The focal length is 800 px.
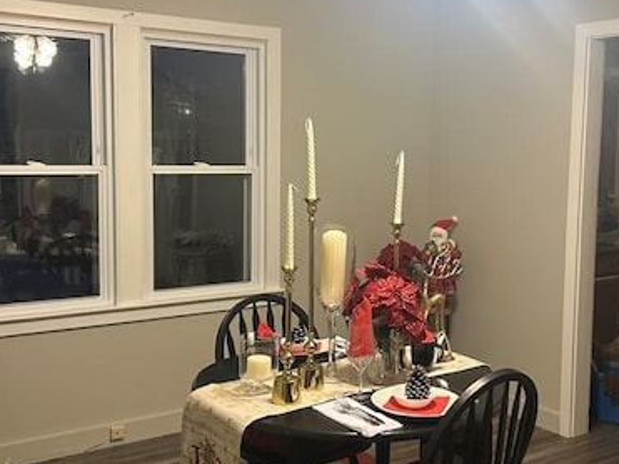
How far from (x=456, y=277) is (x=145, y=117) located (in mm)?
2000

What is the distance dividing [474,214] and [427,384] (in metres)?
2.27

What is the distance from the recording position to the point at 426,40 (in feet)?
15.7

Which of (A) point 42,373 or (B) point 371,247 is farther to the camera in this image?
(B) point 371,247

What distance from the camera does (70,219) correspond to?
3955 millimetres

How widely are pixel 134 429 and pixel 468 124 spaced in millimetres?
2489

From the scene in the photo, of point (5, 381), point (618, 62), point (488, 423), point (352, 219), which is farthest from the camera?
point (618, 62)

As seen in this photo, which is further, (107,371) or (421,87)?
(421,87)

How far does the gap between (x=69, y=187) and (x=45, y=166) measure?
0.16 metres

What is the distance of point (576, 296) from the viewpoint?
405cm

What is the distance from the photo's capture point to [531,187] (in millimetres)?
4243

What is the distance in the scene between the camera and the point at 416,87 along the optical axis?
15.7ft

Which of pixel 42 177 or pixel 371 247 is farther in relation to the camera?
pixel 371 247

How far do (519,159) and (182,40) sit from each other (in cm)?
190

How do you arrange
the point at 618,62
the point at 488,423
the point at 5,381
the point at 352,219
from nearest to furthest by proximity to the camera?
the point at 488,423, the point at 5,381, the point at 352,219, the point at 618,62

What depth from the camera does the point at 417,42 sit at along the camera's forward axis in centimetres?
474

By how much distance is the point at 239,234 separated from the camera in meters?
4.43

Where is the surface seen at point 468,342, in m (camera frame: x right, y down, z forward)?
(0.94, 0.66, 4.71)

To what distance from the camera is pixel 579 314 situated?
408 centimetres

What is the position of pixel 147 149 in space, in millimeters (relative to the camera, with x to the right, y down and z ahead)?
(-804, -413, 4004)

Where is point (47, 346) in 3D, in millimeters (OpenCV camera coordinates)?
(-1233, 538, 3835)

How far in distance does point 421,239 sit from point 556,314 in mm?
1069

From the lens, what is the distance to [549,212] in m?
4.15
